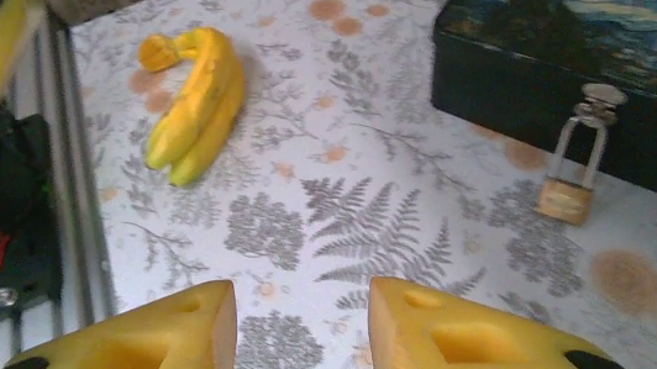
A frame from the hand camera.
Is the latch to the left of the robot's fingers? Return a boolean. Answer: False
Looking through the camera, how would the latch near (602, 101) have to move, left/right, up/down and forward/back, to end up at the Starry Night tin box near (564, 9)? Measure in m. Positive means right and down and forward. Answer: (-0.001, -0.067, 0.040)
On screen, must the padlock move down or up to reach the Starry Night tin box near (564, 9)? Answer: up
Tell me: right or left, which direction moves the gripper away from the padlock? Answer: left
